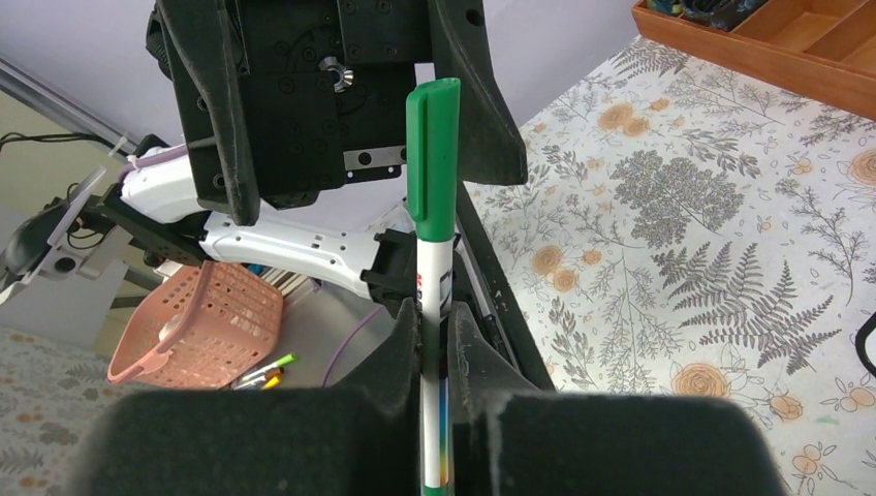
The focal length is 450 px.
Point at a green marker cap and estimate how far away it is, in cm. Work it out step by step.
Location: (433, 98)
Edge pixels: (428, 241), (433, 80)
Span in the image = sqrt((433 - 428)**2 + (241 - 80)**2) = 161 px
Real span ~ 3.8 cm
Distance = focal length * real span / span in the image = 450 * 3.8 / 161 = 10.6 cm
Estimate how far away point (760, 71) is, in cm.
46.7
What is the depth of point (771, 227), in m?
0.40
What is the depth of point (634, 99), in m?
0.58
